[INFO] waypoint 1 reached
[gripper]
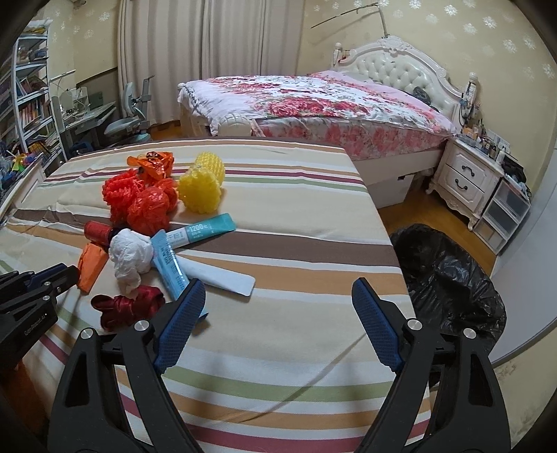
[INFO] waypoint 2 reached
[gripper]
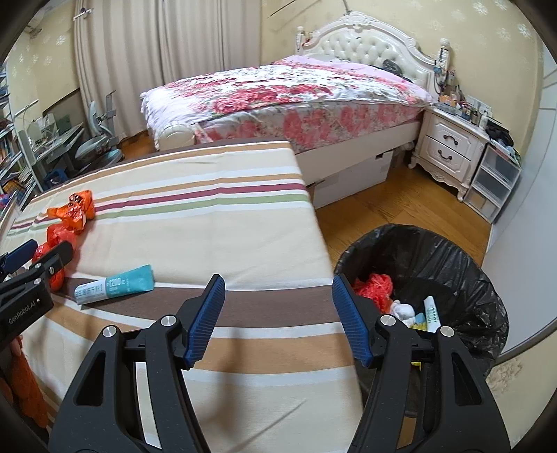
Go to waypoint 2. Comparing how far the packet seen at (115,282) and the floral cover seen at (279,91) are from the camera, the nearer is the packet.
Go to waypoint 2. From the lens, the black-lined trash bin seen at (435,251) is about 27.2 centimeters away.
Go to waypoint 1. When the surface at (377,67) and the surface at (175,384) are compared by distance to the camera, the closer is the surface at (175,384).
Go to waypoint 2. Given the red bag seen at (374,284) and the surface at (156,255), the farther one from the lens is the red bag seen at (374,284).
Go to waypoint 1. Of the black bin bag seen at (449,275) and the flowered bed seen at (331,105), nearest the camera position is the black bin bag.
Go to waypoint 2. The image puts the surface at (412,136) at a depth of 125.8 centimeters.
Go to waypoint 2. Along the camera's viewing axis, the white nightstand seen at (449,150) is 109.7 centimeters out.
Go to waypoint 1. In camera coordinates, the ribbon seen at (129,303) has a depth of 12.3 centimeters.
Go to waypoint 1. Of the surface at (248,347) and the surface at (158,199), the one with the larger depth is the surface at (158,199).
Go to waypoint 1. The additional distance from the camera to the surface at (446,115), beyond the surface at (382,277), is 112.3 centimeters.
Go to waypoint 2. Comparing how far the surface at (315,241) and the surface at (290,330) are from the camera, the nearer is the surface at (290,330).
